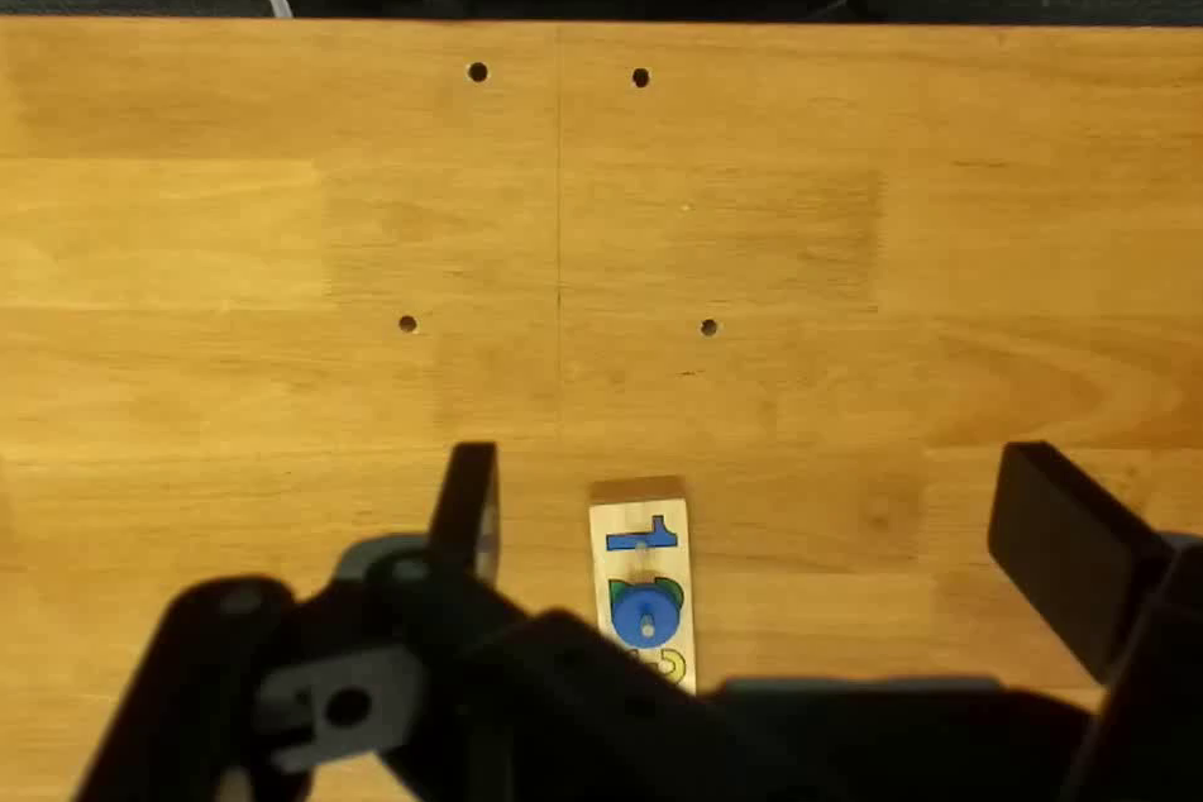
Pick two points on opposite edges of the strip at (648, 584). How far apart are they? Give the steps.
Physical size ≈ 5.5 cm
Edges: (594, 588), (692, 582)
Size in the image = √((692 - 594)² + (588 - 582)²) = 98 px
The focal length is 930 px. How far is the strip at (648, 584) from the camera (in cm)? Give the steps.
Depth = focal length × physical size / size in the image = 930 × 5.5 / 98 = 52.2 cm
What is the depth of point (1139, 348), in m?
0.495
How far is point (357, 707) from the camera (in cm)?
11.2
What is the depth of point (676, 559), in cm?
51.7
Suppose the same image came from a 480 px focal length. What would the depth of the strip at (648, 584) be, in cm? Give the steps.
Depth = focal length × physical size / size in the image = 480 × 5.5 / 98 = 26.9 cm
